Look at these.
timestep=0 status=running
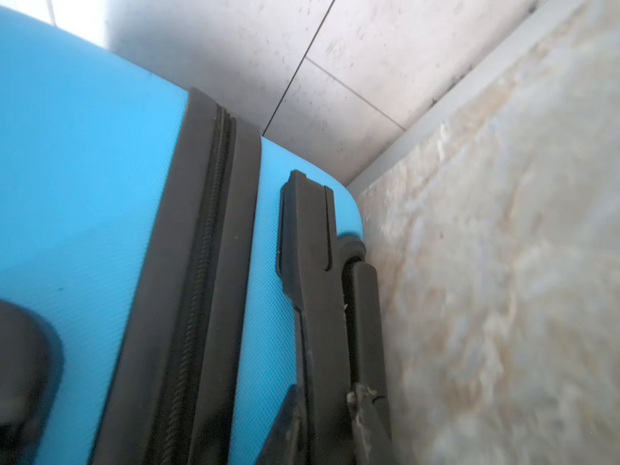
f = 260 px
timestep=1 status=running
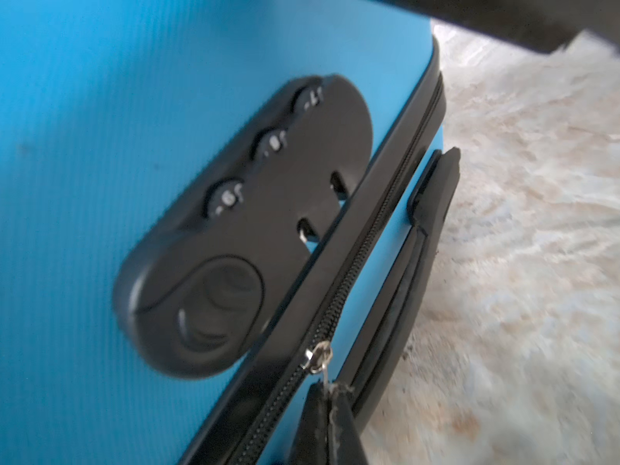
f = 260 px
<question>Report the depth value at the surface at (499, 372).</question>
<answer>14.0 centimetres.</answer>
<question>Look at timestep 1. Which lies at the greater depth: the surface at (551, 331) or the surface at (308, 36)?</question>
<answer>The surface at (551, 331).</answer>
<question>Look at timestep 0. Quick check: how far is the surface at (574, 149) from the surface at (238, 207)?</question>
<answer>12.8 centimetres.</answer>
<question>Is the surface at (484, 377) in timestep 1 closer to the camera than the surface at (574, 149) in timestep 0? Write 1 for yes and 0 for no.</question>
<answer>0</answer>
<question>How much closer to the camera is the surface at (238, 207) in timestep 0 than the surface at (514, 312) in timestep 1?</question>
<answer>4.3 centimetres.</answer>
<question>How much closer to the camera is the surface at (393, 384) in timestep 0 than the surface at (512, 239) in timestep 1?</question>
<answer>4.8 centimetres.</answer>
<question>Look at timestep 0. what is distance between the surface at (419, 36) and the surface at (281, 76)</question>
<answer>7.8 centimetres.</answer>
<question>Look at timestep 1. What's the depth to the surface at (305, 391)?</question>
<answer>9.1 centimetres.</answer>
